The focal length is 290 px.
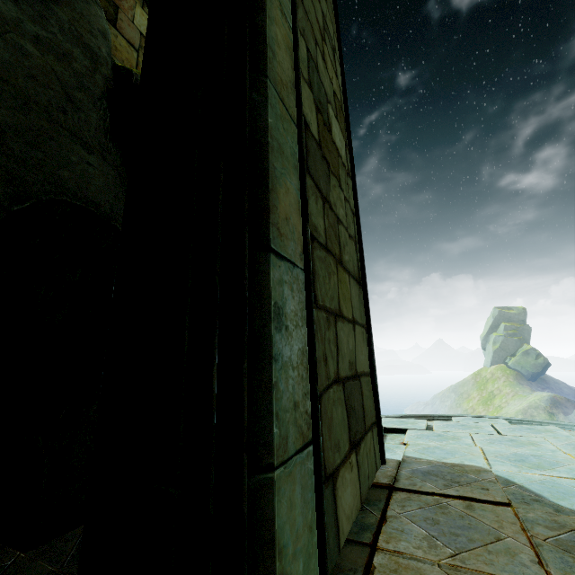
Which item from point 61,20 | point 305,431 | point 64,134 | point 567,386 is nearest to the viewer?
point 305,431

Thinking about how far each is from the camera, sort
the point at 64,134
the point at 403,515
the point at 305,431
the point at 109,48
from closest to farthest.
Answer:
the point at 305,431 < the point at 403,515 < the point at 64,134 < the point at 109,48

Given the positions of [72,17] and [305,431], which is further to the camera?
[72,17]

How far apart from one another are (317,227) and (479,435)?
448cm

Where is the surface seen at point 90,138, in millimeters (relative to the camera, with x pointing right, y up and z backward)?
(-2099, 1583, -3061)

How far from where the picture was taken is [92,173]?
9.39 ft

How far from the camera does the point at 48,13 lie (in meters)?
3.11

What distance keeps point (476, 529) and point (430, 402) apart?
82675mm

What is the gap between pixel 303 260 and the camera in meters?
1.61

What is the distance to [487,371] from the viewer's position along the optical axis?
64.2 metres

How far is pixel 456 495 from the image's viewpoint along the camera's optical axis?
7.86 ft

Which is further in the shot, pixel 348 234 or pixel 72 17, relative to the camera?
pixel 72 17

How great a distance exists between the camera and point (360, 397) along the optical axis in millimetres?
2629

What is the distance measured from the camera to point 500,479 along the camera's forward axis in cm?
274

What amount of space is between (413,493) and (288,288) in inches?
93.8

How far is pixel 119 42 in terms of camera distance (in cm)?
609

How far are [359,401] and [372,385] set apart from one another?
64 centimetres

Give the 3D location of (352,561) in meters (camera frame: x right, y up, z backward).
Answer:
(0.39, -1.64, -1.72)

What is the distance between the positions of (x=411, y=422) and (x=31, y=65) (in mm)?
7224

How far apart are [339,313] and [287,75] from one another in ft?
5.57

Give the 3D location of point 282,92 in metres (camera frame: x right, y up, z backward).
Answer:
(-0.03, 1.14, -1.69)

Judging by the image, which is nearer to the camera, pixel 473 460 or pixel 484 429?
pixel 473 460

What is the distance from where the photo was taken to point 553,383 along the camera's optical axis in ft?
192
